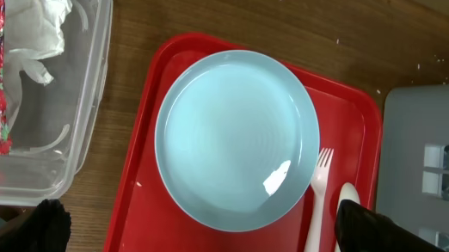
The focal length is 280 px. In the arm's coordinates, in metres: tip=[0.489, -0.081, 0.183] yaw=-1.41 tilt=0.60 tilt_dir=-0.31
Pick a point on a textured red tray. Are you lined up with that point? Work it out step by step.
Textured red tray: at (156, 239)
Going straight down, the gripper lands at: (144, 162)
Error right in the picture ≈ 0.014 m
Error up in the picture ≈ -0.076 m
Picture right, in the arm's axes = (cos(yaw), sin(yaw)) = (cos(-1.41), sin(-1.41)) = (0.160, -0.987)
Picture up, in the arm's axes = (-sin(yaw), cos(yaw)) = (0.987, 0.160)
Move = error right × picture right + error up × picture up = 0.014 × (0.160, -0.987) + (-0.076) × (0.987, 0.160) = (-0.073, -0.026) m
Goal = tip + move = (0.489, -0.081) + (-0.073, -0.026) = (0.416, -0.107) m
Distance to move = √((-0.073)² + (-0.026)²) = 0.077 m
Lined up (within 0.02 m)? 0.077 ≥ 0.02, so no
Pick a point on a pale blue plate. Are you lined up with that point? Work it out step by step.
Pale blue plate: at (237, 132)
Going straight down, the gripper lands at: (144, 162)
Error right in the picture ≈ 0.098 m
Error up in the picture ≈ 0.032 m
Picture right, in the arm's axes = (cos(yaw), sin(yaw)) = (cos(-1.41), sin(-1.41)) = (0.160, -0.987)
Picture up, in the arm's axes = (-sin(yaw), cos(yaw)) = (0.987, 0.160)
Move = error right × picture right + error up × picture up = 0.098 × (0.160, -0.987) + 0.032 × (0.987, 0.160) = (0.047, -0.092) m
Goal = tip + move = (0.489, -0.081) + (0.047, -0.092) = (0.536, -0.173) m
Distance to move = √(0.047² + (-0.092)²) = 0.103 m
Lined up (within 0.02 m)? 0.103 ≥ 0.02, so no
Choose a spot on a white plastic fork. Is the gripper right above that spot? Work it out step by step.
White plastic fork: at (323, 162)
Going straight down, the gripper lands at: (144, 162)
Error right in the picture ≈ 0.210 m
Error up in the picture ≈ -0.004 m
Picture right, in the arm's axes = (cos(yaw), sin(yaw)) = (cos(-1.41), sin(-1.41)) = (0.160, -0.987)
Picture up, in the arm's axes = (-sin(yaw), cos(yaw)) = (0.987, 0.160)
Move = error right × picture right + error up × picture up = 0.210 × (0.160, -0.987) + (-0.004) × (0.987, 0.160) = (0.030, -0.208) m
Goal = tip + move = (0.489, -0.081) + (0.030, -0.208) = (0.519, -0.289) m
Distance to move = √(0.030² + (-0.208)²) = 0.210 m
Lined up (within 0.02 m)? 0.210 ≥ 0.02, so no
